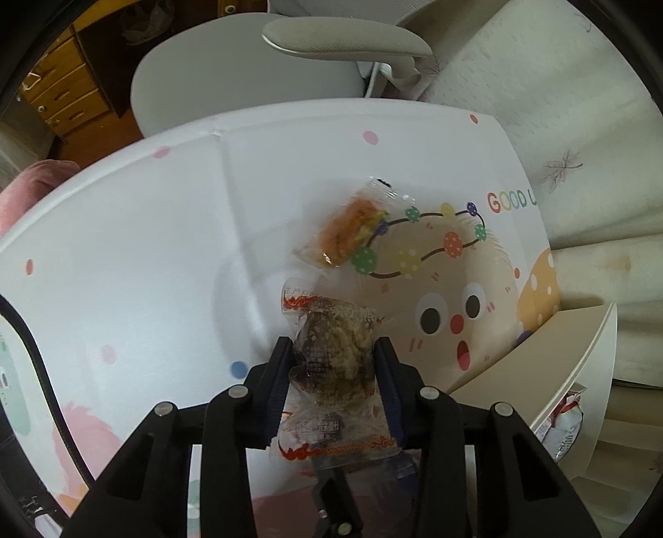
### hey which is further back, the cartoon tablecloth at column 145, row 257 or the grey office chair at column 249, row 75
grey office chair

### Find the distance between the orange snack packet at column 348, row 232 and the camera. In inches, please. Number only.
5.3

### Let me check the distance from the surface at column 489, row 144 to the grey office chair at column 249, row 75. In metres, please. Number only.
0.424

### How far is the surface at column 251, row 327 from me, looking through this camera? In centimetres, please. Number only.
13.6

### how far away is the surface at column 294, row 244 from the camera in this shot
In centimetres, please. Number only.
14.6

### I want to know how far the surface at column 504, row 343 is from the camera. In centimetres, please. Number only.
18.8

